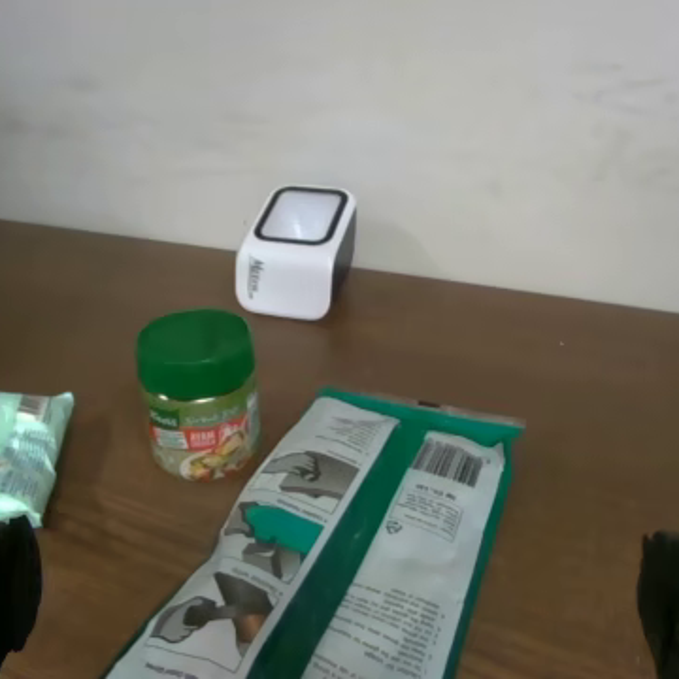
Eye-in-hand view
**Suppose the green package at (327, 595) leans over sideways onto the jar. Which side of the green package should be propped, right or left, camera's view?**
left

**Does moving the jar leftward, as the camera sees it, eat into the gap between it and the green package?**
no

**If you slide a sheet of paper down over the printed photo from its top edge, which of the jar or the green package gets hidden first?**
the jar

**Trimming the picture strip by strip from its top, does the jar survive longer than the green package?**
no

